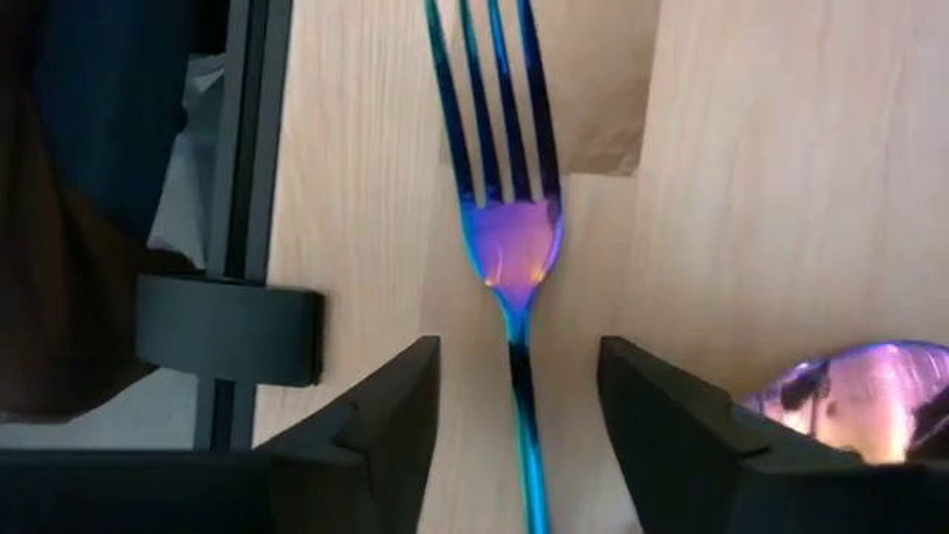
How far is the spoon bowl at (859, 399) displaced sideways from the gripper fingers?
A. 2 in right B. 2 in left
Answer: A
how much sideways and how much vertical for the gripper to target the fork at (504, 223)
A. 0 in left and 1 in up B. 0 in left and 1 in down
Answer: A
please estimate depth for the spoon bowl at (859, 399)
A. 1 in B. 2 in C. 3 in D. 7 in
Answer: C
